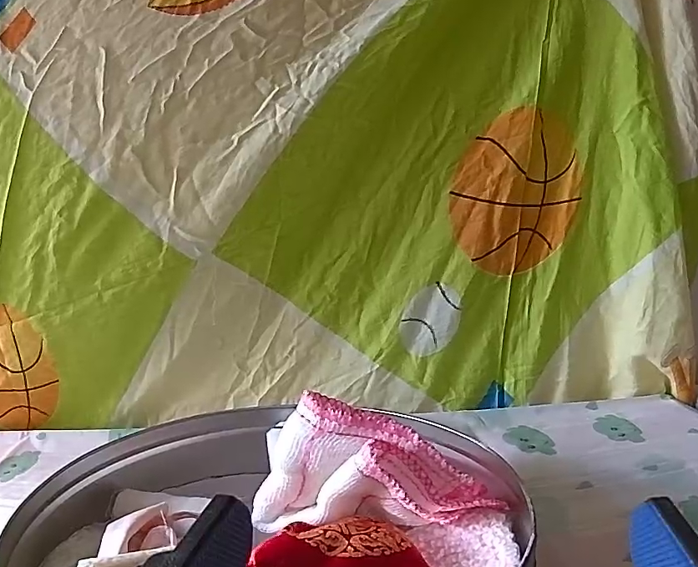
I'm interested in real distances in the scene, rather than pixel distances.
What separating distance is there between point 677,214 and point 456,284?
23.9cm

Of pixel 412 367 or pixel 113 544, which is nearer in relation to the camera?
pixel 113 544

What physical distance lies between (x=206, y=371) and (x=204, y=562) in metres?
0.424

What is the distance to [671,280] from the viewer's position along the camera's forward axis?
1.429ft

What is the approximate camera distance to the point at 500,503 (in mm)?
223

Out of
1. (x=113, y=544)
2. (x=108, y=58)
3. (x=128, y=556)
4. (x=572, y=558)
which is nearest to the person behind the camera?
(x=128, y=556)

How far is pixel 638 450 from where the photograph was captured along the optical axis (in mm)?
368

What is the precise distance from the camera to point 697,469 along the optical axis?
1.040 feet

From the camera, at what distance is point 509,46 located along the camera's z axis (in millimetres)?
454

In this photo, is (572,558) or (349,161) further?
(349,161)

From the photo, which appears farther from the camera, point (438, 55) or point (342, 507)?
point (438, 55)

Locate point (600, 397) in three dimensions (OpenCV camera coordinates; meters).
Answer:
(0.270, 0.119, 0.495)

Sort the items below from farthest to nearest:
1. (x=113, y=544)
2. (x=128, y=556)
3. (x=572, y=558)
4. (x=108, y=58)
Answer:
(x=108, y=58) → (x=572, y=558) → (x=113, y=544) → (x=128, y=556)

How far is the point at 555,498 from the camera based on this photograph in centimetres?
31.4

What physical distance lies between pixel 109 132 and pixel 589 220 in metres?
0.470

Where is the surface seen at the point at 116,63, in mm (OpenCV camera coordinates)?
(-227, -213, 423)

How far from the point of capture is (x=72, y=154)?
43.0cm

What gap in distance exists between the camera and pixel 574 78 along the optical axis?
0.453 meters

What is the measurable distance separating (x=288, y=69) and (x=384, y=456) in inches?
14.07

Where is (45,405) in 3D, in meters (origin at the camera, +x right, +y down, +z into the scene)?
(-0.338, 0.116, 0.481)

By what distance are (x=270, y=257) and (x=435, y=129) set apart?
0.194 meters

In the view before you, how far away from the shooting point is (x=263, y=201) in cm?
45.8

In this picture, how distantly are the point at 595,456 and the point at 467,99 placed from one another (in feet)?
1.131
